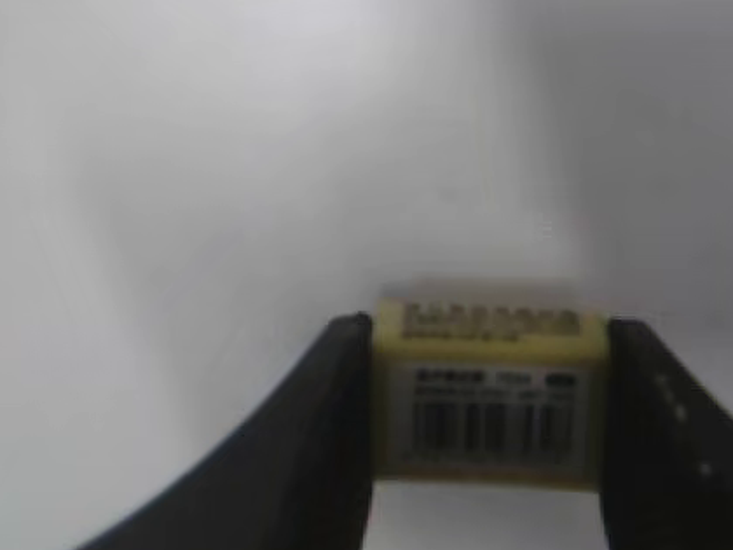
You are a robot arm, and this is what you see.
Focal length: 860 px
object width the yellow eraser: 2.9 cm
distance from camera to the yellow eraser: 10.9 cm
